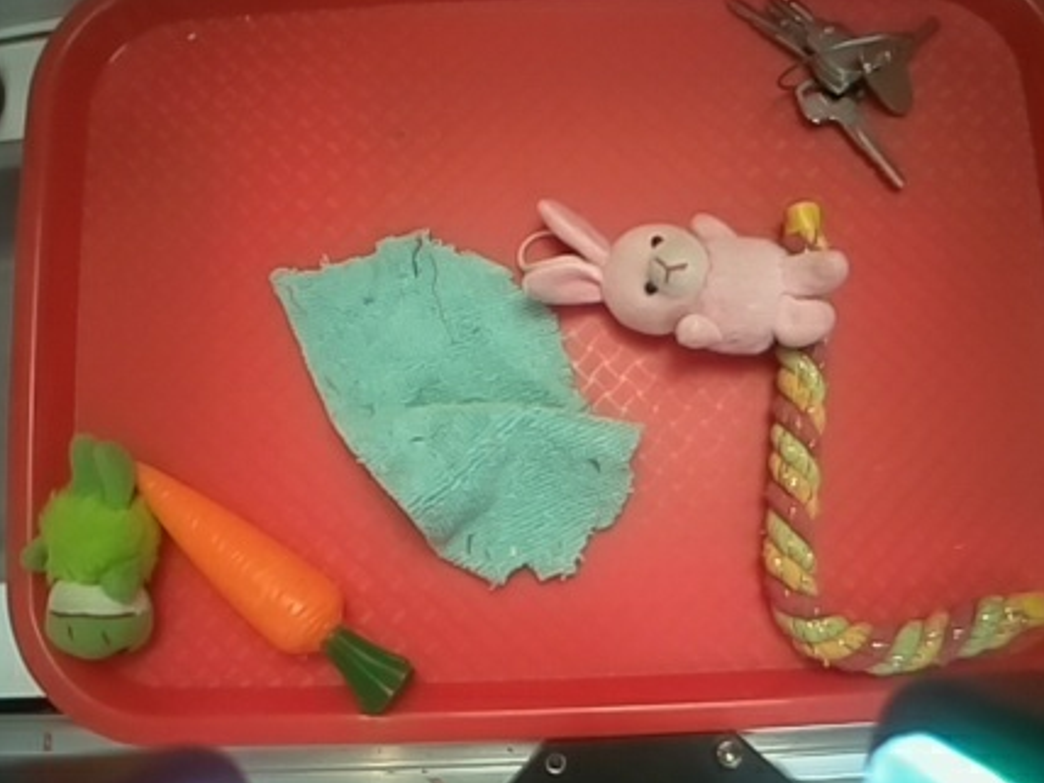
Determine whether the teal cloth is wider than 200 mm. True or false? false
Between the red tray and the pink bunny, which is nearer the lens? the pink bunny
